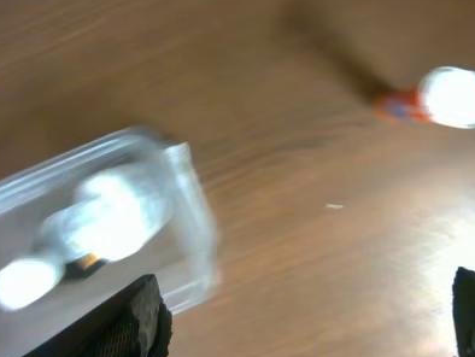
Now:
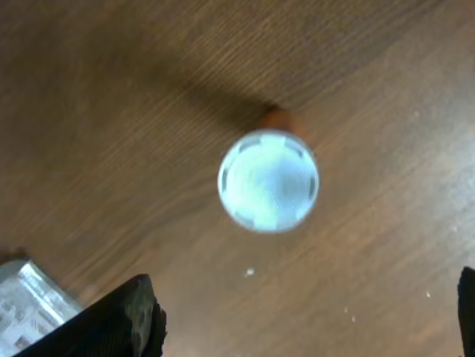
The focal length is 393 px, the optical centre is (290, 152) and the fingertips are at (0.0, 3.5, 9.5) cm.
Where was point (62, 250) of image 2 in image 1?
[201, 145]
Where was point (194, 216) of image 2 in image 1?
[311, 150]
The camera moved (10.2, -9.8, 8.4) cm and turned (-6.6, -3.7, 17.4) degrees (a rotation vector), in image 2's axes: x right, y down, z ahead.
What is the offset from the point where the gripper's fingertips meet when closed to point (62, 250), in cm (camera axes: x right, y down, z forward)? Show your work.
Match in image 1: (201, 145)
Lens distortion: small
With the camera's turn undone = (201, 145) rotated by (6.6, 3.7, -17.4) degrees = (222, 124)
Disparity in x = 222 − 62 = 160 px
Pixels from centre = 222 − 290 = -68 px
Depth = (focal length × move right − pixels from centre × move ahead) / disparity = (393 × 10.2 − (-68) × 8.4) / 160 = (4008.6 − (-571.2)) / 160 = 4579.8 / 160 = 28.6 cm
Right of the camera ≈ -16.8 cm
Down from the camera ≈ 7.2 cm
Offset = (right, down, depth) − fingertips = (-16.8, 7.2, 28.6) − (0.0, 3.5, 9.5) = (-16.8, 3.7, 19.1) cm
Between the fingers? no
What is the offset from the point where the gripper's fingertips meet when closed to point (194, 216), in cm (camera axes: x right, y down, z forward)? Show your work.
Match in image 1: (311, 150)
Lens distortion: small
With the camera's turn undone = (311, 150) rotated by (6.6, 3.7, -17.4) degrees = (328, 95)
Disparity in x = 328 − 194 = 134 px
Pixels from centre = 328 − 290 = 38 px
Depth = (focal length × move right − pixels from centre × move ahead) / disparity = (393 × 10.2 − 38 × 8.4) / 134 = (4008.6 − 319.2) / 134 = 3689.4 / 134 = 27.5 cm
Right of the camera = (x − centre x) × depth / focal length = (194 − 290) × 27.5 / 393 = -6.7 cm
Down from the camera = (y − centre y) × depth / focal length = (216 − 152) × 27.5 / 393 = 4.5 cm
Offset = (right, down, depth) − fingertips = (-6.7, 4.5, 27.5) − (0.0, 3.5, 9.5) = (-6.7, 1.0, 18.0) cm
Between the fingers? no
